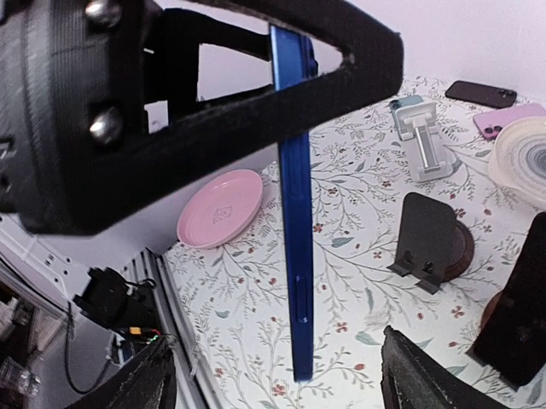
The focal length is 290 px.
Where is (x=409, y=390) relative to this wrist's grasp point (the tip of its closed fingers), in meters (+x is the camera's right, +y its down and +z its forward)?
(0.043, 0.009, -0.019)

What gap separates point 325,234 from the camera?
41.7 centimetres

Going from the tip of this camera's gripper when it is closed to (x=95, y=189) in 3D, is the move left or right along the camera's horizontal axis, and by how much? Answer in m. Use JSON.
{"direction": "left", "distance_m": 0.030}

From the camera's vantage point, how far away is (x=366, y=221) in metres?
0.396

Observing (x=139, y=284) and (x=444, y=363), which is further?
(x=139, y=284)

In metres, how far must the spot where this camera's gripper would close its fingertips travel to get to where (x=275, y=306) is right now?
0.291

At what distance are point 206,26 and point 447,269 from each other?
0.319m

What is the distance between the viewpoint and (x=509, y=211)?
0.934ft

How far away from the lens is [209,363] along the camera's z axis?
0.350m

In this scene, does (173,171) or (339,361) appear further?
(339,361)

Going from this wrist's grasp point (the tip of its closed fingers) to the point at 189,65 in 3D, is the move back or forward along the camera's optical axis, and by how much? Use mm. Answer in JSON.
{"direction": "forward", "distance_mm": 27}

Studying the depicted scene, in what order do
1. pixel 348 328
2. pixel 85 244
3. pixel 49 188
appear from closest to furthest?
pixel 49 188 < pixel 348 328 < pixel 85 244

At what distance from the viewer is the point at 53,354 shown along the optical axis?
0.523 metres

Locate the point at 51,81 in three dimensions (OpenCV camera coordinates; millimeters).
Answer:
(-35, -19, 33)

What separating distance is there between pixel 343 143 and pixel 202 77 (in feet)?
1.046

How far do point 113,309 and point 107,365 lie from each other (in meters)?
0.163

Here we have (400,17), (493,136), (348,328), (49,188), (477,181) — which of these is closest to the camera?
(49,188)

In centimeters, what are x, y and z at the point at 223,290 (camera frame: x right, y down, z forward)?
(-8.0, 13.6, 43.6)

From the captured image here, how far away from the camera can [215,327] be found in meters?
0.390

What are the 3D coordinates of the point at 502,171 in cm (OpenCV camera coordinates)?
(31.2, -4.2, 31.0)

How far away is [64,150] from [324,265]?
371 millimetres

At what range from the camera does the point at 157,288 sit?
510 millimetres

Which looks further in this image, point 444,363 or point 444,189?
point 444,189

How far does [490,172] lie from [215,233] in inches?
18.43

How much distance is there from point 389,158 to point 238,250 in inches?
11.78

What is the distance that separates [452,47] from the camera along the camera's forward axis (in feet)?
1.511

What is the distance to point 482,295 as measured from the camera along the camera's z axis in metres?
0.246
